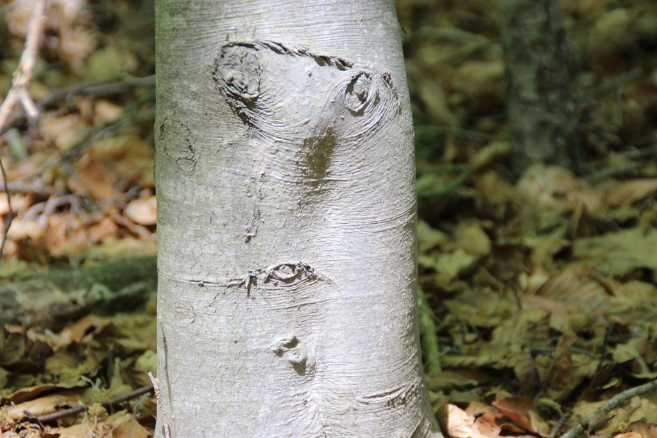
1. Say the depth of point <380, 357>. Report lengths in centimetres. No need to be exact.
around 75 cm
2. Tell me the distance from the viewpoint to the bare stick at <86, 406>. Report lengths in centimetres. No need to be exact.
around 88 cm
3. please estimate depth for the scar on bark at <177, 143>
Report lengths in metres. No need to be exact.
around 0.72 m
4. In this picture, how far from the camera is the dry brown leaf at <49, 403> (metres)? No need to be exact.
around 0.88 m
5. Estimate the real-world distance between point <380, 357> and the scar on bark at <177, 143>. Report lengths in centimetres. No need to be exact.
around 23 cm
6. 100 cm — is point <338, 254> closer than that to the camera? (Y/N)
Y
